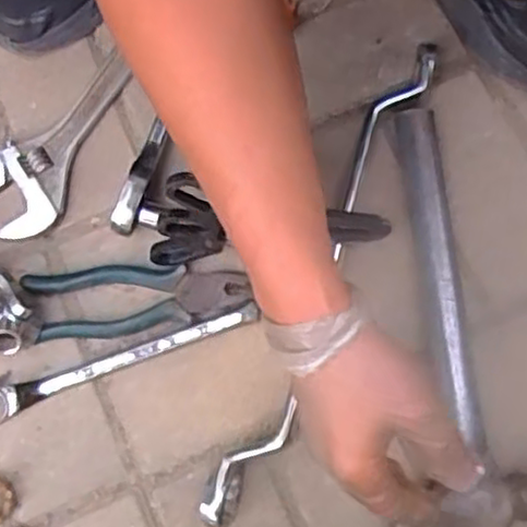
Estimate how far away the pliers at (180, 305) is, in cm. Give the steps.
Edge pixels: (41, 325), (253, 298)
Real size parallel to the image plane ≈ 17.0 cm
Apparent size = √((253 - 41)² + (325 - 298)²) = 214 px
Focal length ≈ 750 px
Depth = focal length · real size / apparent size = 750 · 17.0 / 214 = 59.6 cm
